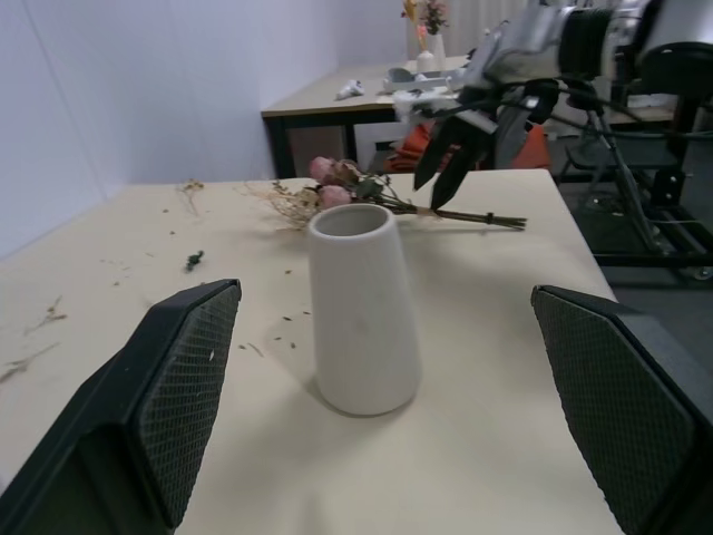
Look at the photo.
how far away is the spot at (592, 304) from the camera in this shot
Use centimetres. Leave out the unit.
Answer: 8.3
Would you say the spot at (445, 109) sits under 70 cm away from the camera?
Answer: yes
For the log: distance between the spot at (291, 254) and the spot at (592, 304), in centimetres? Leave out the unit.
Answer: 47.0
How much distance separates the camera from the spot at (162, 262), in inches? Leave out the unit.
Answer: 21.6
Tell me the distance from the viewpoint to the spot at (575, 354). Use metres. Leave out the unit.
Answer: 0.085
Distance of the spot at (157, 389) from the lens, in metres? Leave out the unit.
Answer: 0.063
